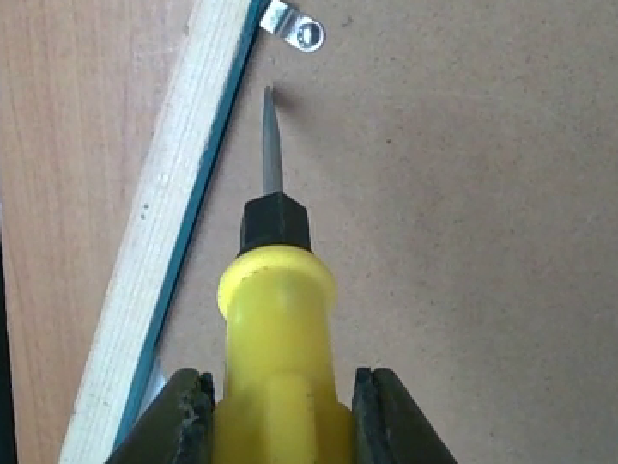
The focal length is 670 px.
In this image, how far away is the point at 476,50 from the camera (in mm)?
159

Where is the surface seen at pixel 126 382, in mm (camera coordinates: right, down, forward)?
(-54, 44, 201)

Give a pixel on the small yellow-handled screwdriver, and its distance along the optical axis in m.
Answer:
[270, 323], 0.099 m

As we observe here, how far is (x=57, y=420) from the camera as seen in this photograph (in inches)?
8.50

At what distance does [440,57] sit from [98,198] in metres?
0.103

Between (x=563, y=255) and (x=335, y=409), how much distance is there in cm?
9.7

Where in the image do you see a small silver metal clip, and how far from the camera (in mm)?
(296, 26), 165 mm

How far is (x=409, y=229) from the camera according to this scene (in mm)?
174

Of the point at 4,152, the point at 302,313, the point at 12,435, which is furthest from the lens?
the point at 12,435

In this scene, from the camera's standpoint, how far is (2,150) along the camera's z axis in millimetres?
195

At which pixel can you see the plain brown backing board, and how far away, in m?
(548, 184), 0.163 m

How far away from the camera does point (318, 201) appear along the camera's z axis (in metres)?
0.178

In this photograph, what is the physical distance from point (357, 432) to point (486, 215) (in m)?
0.096

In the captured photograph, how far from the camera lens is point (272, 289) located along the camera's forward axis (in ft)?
0.341

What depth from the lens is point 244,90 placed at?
0.568 feet

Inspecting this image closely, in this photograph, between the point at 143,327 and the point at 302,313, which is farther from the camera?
the point at 143,327

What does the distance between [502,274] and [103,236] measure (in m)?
0.111

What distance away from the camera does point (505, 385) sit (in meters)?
0.179

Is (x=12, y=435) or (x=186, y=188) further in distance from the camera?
(x=12, y=435)

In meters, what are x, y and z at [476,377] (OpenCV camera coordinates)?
(0.043, 0.037, 0.180)
